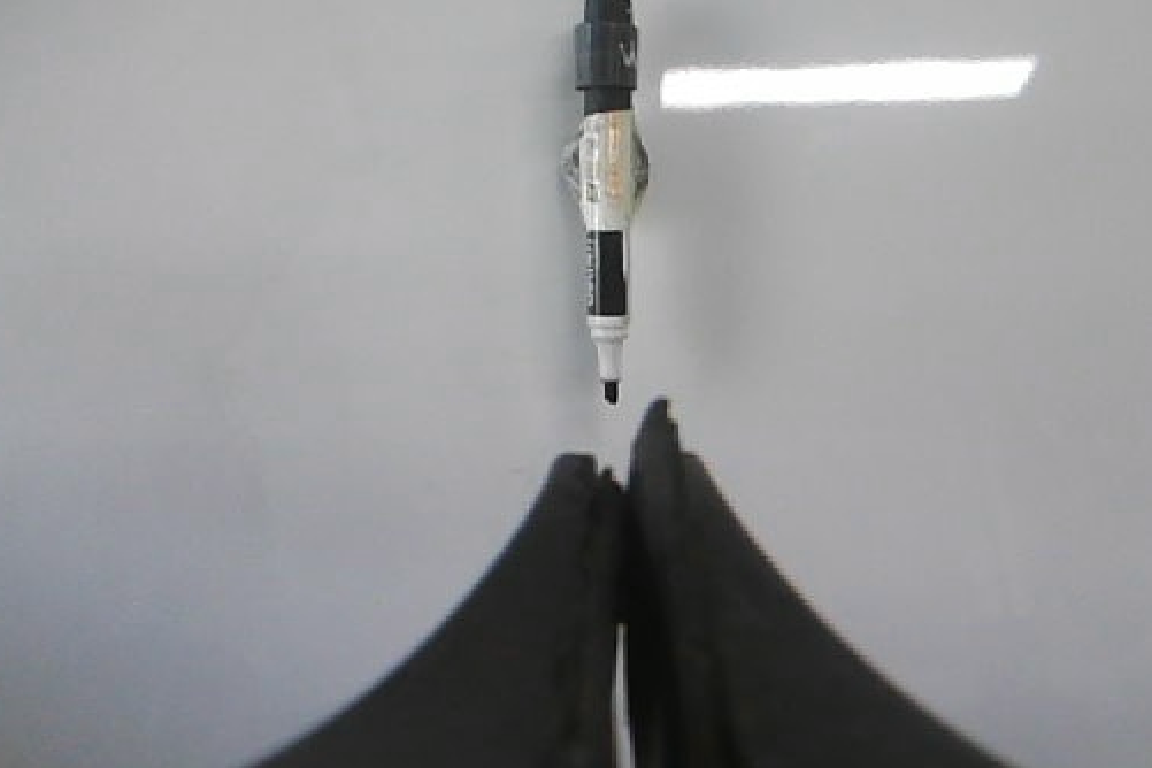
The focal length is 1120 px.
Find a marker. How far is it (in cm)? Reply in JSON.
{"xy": [608, 166], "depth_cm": 36.6}
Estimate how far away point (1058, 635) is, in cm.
41.2
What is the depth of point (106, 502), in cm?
39.5
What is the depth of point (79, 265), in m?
0.389
